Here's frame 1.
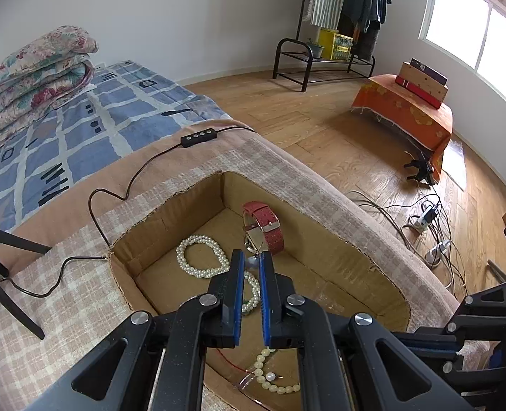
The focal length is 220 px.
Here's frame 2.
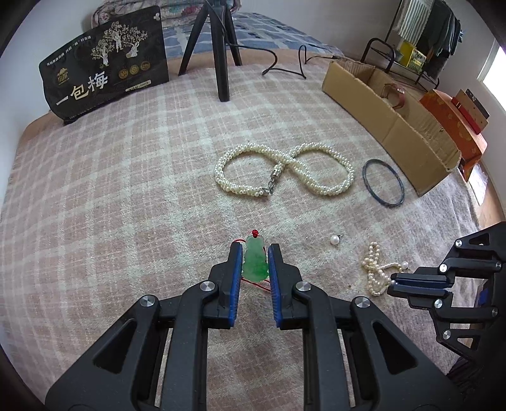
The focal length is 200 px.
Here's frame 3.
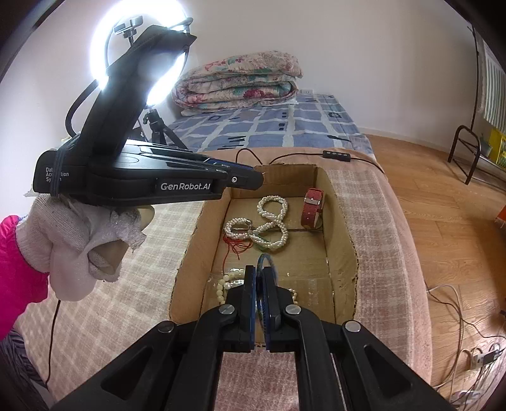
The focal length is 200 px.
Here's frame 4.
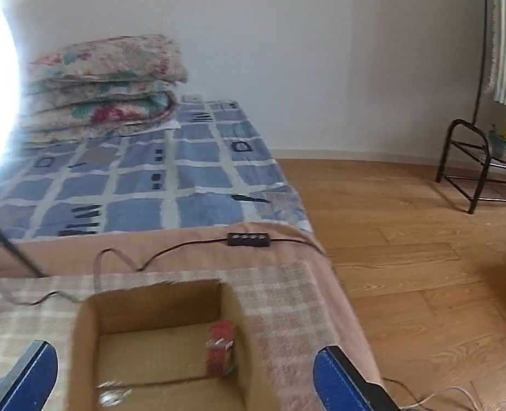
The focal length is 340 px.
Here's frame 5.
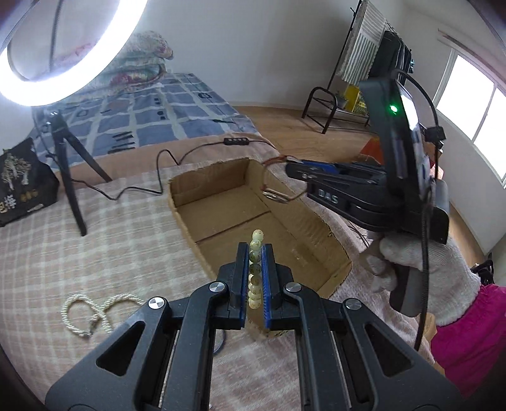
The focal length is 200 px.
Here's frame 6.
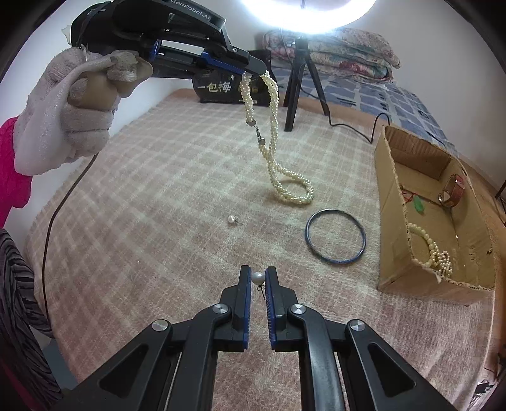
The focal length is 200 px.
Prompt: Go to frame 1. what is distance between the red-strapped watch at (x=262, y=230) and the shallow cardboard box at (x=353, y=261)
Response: Roughly 10cm.

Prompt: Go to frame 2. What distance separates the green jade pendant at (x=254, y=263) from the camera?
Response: Around 12cm.

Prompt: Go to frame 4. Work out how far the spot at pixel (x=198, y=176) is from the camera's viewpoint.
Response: Roughly 78cm.

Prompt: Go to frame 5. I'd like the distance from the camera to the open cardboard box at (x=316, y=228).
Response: Somewhere near 29cm.

